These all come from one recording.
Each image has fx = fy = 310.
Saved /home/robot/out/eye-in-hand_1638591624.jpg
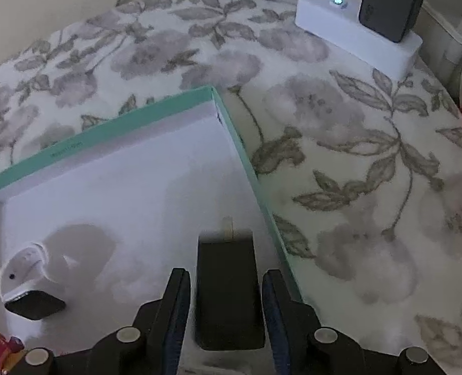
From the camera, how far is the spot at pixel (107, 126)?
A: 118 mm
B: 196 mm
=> B
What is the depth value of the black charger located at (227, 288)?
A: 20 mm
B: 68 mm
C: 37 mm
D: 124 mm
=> D
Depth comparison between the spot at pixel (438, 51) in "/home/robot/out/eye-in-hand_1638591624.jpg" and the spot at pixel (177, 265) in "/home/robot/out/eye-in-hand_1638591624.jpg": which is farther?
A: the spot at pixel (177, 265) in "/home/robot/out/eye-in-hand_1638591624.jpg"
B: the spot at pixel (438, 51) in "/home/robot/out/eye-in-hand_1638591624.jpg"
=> B
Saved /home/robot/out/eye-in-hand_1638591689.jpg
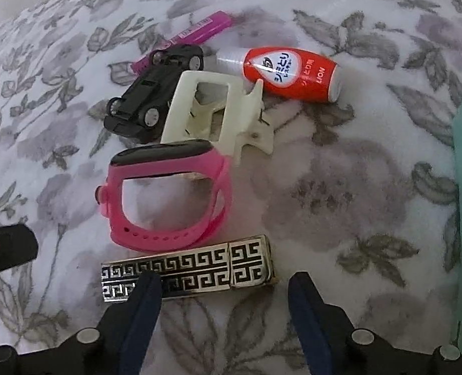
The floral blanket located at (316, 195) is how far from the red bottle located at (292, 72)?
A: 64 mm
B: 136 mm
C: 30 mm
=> A
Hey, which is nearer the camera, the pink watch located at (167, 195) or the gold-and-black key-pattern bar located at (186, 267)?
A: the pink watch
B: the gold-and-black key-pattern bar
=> B
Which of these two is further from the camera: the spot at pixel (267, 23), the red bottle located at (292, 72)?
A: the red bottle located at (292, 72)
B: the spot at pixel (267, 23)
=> B
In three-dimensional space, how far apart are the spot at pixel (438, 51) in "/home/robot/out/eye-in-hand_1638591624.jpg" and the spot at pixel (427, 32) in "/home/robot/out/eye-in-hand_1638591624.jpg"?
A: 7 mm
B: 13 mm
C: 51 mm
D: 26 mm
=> D
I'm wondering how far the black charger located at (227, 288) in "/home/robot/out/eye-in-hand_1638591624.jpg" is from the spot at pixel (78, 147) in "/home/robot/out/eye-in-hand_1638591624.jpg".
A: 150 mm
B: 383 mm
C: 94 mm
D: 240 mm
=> A
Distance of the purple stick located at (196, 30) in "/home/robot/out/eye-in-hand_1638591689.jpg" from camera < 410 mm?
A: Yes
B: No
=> A
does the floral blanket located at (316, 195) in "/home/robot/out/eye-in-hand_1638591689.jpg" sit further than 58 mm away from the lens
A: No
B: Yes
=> B
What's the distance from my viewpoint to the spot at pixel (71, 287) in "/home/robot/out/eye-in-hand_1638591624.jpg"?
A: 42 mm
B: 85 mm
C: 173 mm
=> C
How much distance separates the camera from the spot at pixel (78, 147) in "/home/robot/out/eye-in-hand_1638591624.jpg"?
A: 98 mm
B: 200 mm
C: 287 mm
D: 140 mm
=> B
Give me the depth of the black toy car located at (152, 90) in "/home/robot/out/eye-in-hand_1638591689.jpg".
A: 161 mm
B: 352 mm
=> A
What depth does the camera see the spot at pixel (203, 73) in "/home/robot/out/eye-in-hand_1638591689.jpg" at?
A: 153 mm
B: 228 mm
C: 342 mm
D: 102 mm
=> A
